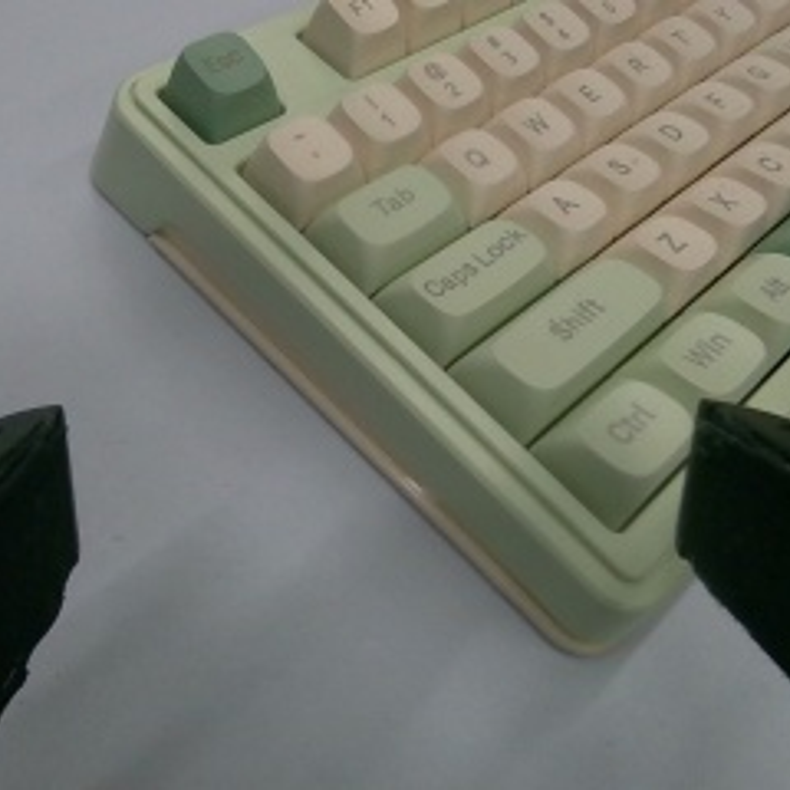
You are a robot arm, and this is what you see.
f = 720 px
Grasp planning: width of the Ctrl key at (613, 449)?
[a] 3.5 centimetres
[b] 1.6 centimetres
b
Estimate the real-world distance between the Ctrl key at (613, 449) and the keyboard at (551, 222).
[a] 4.7 centimetres
[b] 2.4 centimetres
[c] 9.1 centimetres
a
Compare the keyboard with the Ctrl key at (613, 449): which one is closer to the camera?
[a] the Ctrl key
[b] the keyboard
a
